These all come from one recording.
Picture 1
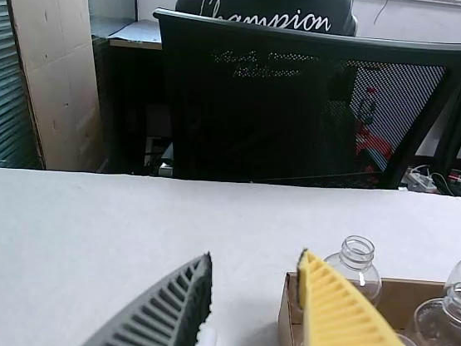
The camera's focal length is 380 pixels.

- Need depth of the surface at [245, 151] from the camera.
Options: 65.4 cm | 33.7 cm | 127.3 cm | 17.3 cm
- 65.4 cm
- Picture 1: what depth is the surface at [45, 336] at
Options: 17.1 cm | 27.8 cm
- 27.8 cm
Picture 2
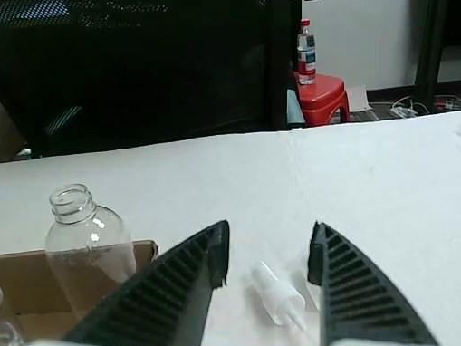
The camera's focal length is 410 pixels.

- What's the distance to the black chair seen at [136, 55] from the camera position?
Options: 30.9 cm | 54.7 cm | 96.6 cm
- 54.7 cm
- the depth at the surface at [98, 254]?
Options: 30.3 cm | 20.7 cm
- 20.7 cm
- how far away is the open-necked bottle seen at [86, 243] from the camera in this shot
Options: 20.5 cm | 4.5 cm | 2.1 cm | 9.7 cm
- 20.5 cm
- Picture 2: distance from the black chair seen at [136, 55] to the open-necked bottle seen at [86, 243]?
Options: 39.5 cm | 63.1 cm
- 39.5 cm
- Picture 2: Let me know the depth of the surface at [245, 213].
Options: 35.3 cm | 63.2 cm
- 35.3 cm
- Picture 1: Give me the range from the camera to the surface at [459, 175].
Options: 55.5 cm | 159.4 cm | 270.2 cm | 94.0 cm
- 159.4 cm
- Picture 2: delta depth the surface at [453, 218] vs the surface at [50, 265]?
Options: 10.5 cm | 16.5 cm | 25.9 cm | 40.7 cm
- 10.5 cm
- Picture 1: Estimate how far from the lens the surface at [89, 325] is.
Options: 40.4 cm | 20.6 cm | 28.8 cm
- 28.8 cm
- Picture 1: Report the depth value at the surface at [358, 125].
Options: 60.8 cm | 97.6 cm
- 60.8 cm
